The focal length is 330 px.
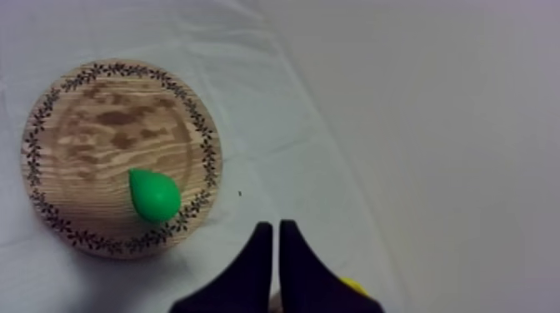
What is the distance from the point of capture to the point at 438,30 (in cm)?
46.3

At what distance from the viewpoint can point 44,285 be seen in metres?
0.296

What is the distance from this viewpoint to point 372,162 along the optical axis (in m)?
0.614

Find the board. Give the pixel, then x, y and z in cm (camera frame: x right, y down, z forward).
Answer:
(92, 125), at (-27.9, -4.6, 39.9)

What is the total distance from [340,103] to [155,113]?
34.7cm

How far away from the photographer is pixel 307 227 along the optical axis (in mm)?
542

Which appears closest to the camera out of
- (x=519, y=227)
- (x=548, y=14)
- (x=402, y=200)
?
(x=548, y=14)

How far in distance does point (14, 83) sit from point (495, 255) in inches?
33.09

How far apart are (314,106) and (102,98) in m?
0.397

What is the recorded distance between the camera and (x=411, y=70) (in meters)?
0.517

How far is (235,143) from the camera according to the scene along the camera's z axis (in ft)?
1.703

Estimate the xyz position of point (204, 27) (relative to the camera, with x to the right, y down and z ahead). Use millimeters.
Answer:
(-159, -246, 559)

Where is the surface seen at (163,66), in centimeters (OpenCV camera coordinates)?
(-20.6, -15.1, 49.0)

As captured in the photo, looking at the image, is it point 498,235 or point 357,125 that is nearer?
point 498,235

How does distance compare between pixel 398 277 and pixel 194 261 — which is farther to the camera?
pixel 398 277

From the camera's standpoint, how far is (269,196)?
522 millimetres

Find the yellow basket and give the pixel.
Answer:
[353,286]

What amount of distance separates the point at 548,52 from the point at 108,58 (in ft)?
2.247

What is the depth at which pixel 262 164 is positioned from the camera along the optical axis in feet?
1.754
